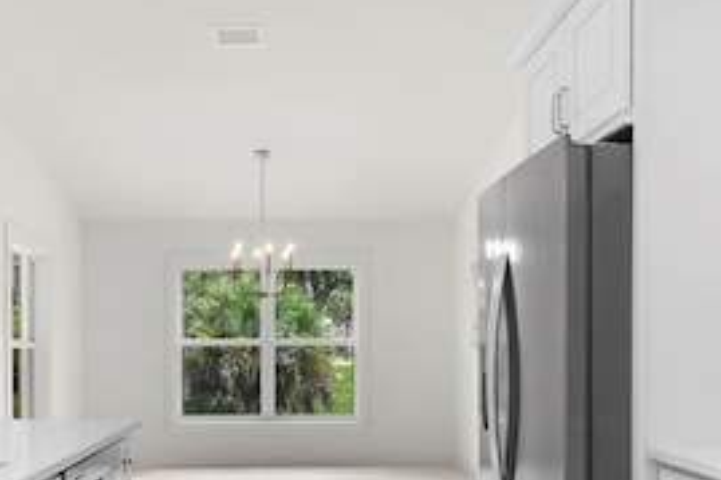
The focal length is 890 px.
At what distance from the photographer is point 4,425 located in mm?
2863

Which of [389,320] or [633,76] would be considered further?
[389,320]

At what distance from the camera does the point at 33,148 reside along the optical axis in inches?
265

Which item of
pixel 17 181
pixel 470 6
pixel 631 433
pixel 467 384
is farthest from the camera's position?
pixel 467 384

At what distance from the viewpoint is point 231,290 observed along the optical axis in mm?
8562

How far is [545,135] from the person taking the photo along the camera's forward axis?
3353 mm

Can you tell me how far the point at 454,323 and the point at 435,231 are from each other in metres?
0.89

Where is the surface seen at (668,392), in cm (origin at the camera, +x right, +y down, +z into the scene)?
(82, 42, 241)

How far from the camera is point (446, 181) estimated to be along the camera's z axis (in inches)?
302

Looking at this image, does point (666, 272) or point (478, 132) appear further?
point (478, 132)

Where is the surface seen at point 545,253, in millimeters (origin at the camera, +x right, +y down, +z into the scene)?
(526, 47, 2605)

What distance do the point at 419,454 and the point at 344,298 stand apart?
1651mm

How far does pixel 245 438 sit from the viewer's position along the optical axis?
8.26 m

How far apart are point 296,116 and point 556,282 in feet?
13.6

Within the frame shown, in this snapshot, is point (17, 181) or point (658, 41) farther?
point (17, 181)

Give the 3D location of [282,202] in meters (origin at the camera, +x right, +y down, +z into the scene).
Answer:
(-0.71, -0.32, 8.13)

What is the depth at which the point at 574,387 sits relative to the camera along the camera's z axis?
243 cm

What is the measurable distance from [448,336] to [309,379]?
1.40 m

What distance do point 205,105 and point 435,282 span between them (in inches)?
127

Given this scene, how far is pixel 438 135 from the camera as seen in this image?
6776mm

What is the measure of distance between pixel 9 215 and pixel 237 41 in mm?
2099

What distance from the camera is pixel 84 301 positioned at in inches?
327

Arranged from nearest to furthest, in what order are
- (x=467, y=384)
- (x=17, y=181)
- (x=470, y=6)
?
(x=470, y=6)
(x=17, y=181)
(x=467, y=384)
